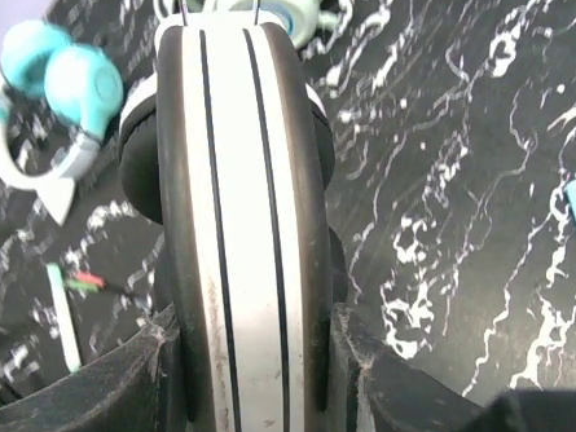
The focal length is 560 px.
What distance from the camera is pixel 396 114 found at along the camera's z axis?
540 millimetres

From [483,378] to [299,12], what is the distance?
0.36m

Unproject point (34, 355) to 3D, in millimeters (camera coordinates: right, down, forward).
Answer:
(-276, 152, 601)

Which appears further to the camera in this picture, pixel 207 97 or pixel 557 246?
pixel 557 246

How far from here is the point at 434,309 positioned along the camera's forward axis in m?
0.47

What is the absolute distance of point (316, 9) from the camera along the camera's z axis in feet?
1.79

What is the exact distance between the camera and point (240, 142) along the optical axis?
0.13m

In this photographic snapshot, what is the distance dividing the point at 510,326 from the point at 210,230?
0.39m

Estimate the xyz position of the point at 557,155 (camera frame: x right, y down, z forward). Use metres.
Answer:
(0.229, -0.051, 0.478)

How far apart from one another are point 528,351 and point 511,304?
1.54 inches

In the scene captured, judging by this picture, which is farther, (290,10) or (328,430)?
(290,10)

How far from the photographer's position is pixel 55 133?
685 mm

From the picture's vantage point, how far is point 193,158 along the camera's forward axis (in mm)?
129

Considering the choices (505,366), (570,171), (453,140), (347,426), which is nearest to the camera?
(347,426)

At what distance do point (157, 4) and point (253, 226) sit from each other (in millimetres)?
624

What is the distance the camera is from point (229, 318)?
4.91 inches

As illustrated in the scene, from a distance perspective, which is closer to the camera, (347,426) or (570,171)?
(347,426)

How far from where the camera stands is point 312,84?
58.1 cm

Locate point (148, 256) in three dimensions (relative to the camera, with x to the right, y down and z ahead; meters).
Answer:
(-0.147, 0.043, 0.588)

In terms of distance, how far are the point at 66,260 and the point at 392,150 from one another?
0.37 meters

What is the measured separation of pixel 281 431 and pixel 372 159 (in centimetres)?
42.6

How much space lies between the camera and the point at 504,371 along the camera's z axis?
44.1 cm

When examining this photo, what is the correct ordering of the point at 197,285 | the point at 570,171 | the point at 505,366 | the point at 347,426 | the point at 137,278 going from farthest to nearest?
the point at 137,278, the point at 570,171, the point at 505,366, the point at 197,285, the point at 347,426
